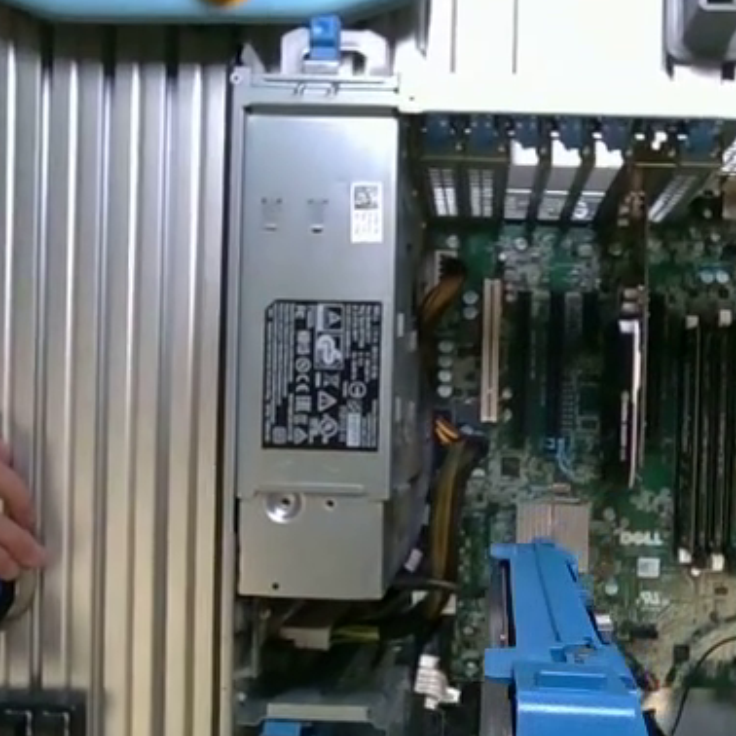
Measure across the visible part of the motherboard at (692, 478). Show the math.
Actual size ≈ 27.9 cm
Edges: (692, 219), (692, 664)
Size in pixels = 664 - 219 = 445 px
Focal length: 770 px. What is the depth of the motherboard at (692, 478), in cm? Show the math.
Depth = focal length * actual size / size in pixels = 770 * 27.9 / 445 = 48.3 cm
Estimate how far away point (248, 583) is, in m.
0.333
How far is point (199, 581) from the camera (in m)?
0.503
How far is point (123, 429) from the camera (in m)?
0.501
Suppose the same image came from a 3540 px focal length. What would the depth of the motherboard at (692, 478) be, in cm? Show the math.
Depth = focal length * actual size / size in pixels = 3540 * 27.9 / 445 = 221.9 cm
